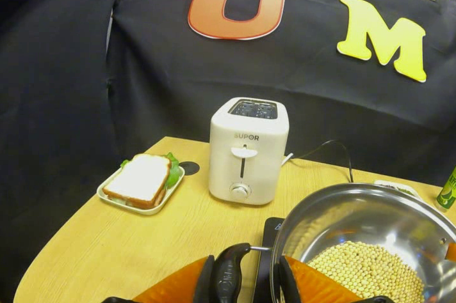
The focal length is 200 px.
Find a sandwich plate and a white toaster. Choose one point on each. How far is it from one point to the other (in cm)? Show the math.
Sandwich plate: pixel (107, 199), depth ≈ 27.6 cm
White toaster: pixel (250, 123), depth ≈ 28.2 cm
Difference in the image plane ≈ 27.0 cm
Depth difference = 28.2 - 27.6 = 0.6 cm
Straight-line distance = √(difference in the image plane² + depth difference²) = √(27.0² + 0.6²) = 27.0 cm
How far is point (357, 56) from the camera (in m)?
0.454
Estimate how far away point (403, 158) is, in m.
0.581
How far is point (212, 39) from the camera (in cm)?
44.6
